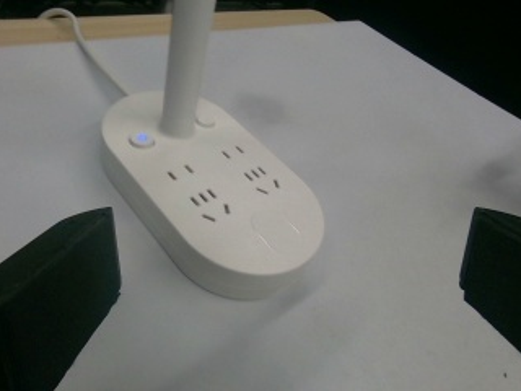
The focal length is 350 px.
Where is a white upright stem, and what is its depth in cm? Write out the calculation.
Position in the image: (183, 67)
Edge pixels: (169, 64), (203, 69)
Size in the image = sqrt((203 - 169)^2 + (69 - 64)^2) = 34 px
Physical size ≈ 2.0 cm
Distance = focal length * physical size / size in the image = 350 * 2.0 / 34 = 20.6 cm
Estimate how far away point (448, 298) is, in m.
0.252
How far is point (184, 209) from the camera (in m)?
0.204
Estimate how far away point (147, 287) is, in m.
0.198
